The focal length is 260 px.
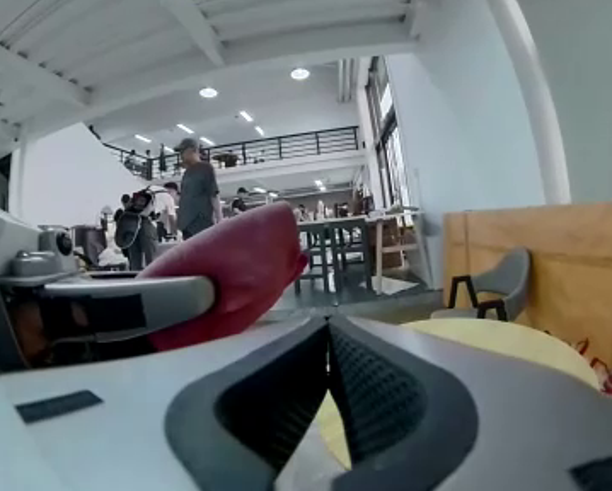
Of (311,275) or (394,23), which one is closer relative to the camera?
(394,23)

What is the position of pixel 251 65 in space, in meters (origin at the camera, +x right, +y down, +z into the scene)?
(-0.576, -1.740, 2.093)

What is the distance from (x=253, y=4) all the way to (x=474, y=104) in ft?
6.47

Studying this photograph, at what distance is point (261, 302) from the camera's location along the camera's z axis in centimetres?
17.9

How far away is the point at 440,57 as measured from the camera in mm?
1563

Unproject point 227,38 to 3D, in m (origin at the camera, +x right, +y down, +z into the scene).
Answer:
(-0.832, -2.000, 1.958)

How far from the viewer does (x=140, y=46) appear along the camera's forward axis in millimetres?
1829

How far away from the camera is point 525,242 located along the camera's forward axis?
1.07 metres

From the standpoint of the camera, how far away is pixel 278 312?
8.228ft

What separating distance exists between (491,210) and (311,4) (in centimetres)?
222.0

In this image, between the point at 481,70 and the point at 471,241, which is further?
the point at 471,241

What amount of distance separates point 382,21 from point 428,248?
2337 millimetres

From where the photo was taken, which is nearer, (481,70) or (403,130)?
(481,70)

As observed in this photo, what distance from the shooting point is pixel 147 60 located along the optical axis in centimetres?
208.6

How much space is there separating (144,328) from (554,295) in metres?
1.44

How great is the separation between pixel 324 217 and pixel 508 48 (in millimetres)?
2447

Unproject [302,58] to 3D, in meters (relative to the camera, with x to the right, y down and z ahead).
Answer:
(-0.060, -1.804, 2.062)

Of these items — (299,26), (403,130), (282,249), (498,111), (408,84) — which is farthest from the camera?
(403,130)

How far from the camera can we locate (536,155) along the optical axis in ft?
2.97

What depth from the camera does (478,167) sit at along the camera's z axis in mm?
1486

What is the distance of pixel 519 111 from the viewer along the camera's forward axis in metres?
0.93

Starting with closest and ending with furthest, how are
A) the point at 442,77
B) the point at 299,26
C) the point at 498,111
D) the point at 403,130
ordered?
the point at 498,111, the point at 442,77, the point at 299,26, the point at 403,130

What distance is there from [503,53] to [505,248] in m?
1.11
